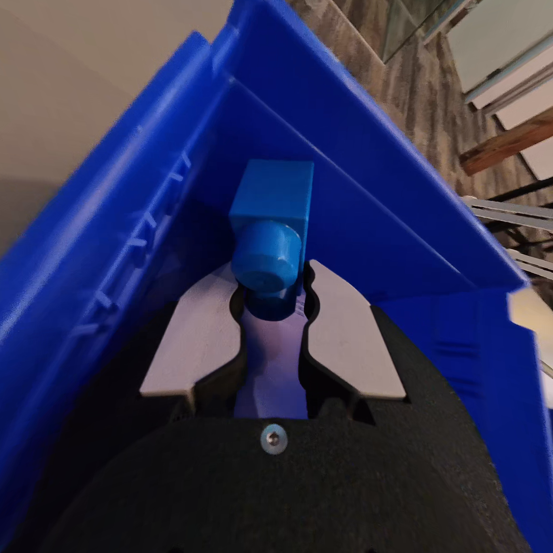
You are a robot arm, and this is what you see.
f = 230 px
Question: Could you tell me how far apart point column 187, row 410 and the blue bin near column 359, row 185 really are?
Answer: ~11.3 centimeters

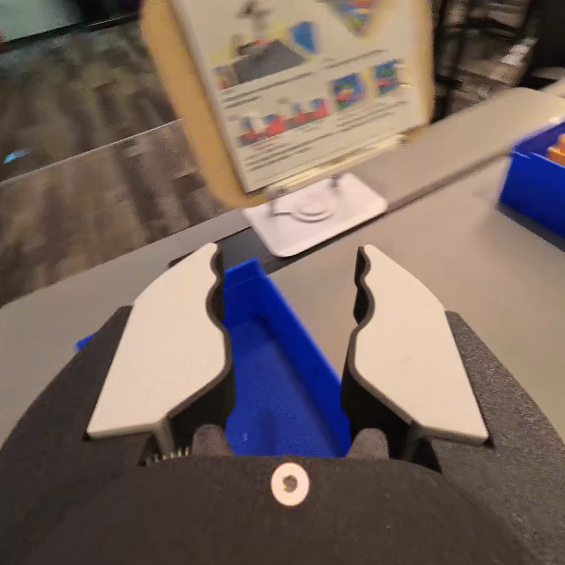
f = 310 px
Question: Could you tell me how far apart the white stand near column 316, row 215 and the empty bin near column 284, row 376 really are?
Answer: ~28.5 centimeters

